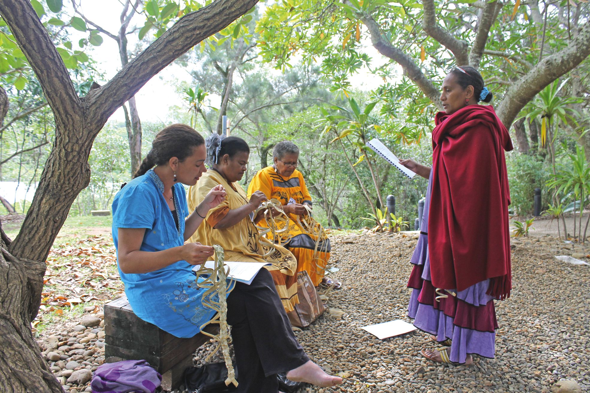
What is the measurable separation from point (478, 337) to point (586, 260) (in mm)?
3148

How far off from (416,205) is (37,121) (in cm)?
987

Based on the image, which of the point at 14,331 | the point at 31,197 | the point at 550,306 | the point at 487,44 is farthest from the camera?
the point at 31,197

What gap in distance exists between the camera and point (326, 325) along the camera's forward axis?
9.36 feet

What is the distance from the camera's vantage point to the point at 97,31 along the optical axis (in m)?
2.22

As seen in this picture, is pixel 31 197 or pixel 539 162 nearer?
pixel 539 162

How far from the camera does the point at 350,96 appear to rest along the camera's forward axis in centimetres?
1243

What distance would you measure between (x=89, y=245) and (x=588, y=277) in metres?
6.40

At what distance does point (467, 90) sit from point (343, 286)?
2.34 metres

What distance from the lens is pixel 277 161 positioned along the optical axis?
3.30 meters

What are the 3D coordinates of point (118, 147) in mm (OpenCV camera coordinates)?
(-6312, -1757, 12820)

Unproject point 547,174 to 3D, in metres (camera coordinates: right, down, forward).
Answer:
(5.34, -0.48, 7.58)

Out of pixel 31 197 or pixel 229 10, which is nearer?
pixel 229 10

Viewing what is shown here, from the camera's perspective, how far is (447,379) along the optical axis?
2051mm

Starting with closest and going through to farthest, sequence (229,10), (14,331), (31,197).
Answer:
(14,331)
(229,10)
(31,197)

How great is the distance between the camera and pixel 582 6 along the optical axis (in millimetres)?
5422

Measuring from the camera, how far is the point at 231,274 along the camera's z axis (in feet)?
6.23

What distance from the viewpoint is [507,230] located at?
2.15 meters

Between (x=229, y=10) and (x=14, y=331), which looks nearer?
(x=14, y=331)

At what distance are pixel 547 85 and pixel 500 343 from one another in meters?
3.09

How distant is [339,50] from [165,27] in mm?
3331

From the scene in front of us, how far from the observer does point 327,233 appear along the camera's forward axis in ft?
20.3

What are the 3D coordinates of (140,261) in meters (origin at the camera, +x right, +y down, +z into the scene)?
(-0.70, 0.29, 1.62)
